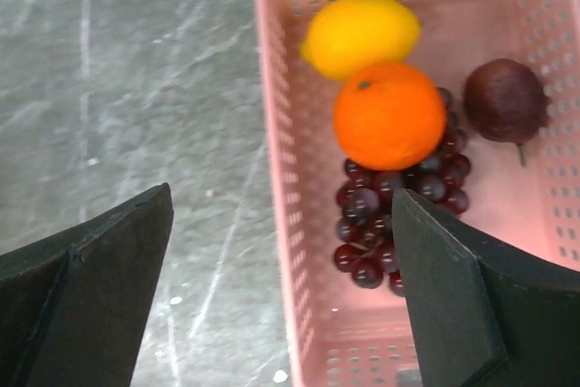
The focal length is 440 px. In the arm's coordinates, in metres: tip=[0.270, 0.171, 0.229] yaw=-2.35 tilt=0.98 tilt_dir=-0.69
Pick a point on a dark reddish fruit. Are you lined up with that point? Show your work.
Dark reddish fruit: pixel (346, 255)
Going straight down, the gripper lands at: (327, 193)
Offset right in the image ≈ 0.016 m
Offset up in the image ≈ -0.043 m
Image right, in the arm's axes = (cos(yaw), sin(yaw)) = (cos(-2.35), sin(-2.35)) = (-0.703, -0.711)
Image up, in the arm's axes = (-sin(yaw), cos(yaw)) = (0.711, -0.703)
Move = offset right × image right + offset up × image up = 0.016 × (-0.703, -0.711) + (-0.043) × (0.711, -0.703) = (-0.042, 0.019) m
Goal = tip + move = (0.270, 0.171) + (-0.042, 0.019) = (0.228, 0.190) m
Length of the move = √((-0.042)² + 0.019²) = 0.046 m
Lined up (within 0.02 m)? 0.046 ≥ 0.02, so no
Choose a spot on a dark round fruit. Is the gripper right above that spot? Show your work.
Dark round fruit: pixel (367, 273)
Going straight down, the gripper lands at: (327, 193)
Offset right in the image ≈ 0.031 m
Offset up in the image ≈ -0.053 m
Image right, in the arm's axes = (cos(yaw), sin(yaw)) = (cos(-2.35), sin(-2.35)) = (-0.703, -0.711)
Image up, in the arm's axes = (-sin(yaw), cos(yaw)) = (0.711, -0.703)
Move = offset right × image right + offset up × image up = 0.031 × (-0.703, -0.711) + (-0.053) × (0.711, -0.703) = (-0.059, 0.015) m
Goal = tip + move = (0.270, 0.171) + (-0.059, 0.015) = (0.211, 0.186) m
Length of the move = √((-0.059)² + 0.015²) = 0.061 m
Lined up (within 0.02 m)? 0.061 ≥ 0.02, so no
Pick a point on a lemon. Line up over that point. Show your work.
Lemon: pixel (364, 33)
Going straight down, the gripper lands at: (327, 193)
Offset right in the image ≈ 0.031 m
Offset up in the image ≈ 0.115 m
Image right, in the arm's axes = (cos(yaw), sin(yaw)) = (cos(-2.35), sin(-2.35)) = (-0.703, -0.711)
Image up, in the arm's axes = (-sin(yaw), cos(yaw)) = (0.711, -0.703)
Move = offset right × image right + offset up × image up = 0.031 × (-0.703, -0.711) + 0.115 × (0.711, -0.703) = (0.060, -0.103) m
Goal = tip + move = (0.270, 0.171) + (0.060, -0.103) = (0.330, 0.068) m
Length of the move = √(0.060² + (-0.103)²) = 0.119 m
Already lined up (within 0.02 m)? 0.119 ≥ 0.02, so no
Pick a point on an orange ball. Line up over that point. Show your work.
Orange ball: pixel (390, 108)
Going straight down, the gripper lands at: (327, 193)
Offset right in the image ≈ 0.047 m
Offset up in the image ≈ 0.055 m
Image right, in the arm's axes = (cos(yaw), sin(yaw)) = (cos(-2.35), sin(-2.35)) = (-0.703, -0.711)
Image up, in the arm's axes = (-sin(yaw), cos(yaw)) = (0.711, -0.703)
Move = offset right × image right + offset up × image up = 0.047 × (-0.703, -0.711) + 0.055 × (0.711, -0.703) = (0.006, -0.072) m
Goal = tip + move = (0.270, 0.171) + (0.006, -0.072) = (0.276, 0.099) m
Length of the move = √(0.006² + (-0.072)²) = 0.072 m
Already lined up (within 0.02 m)? 0.072 ≥ 0.02, so no
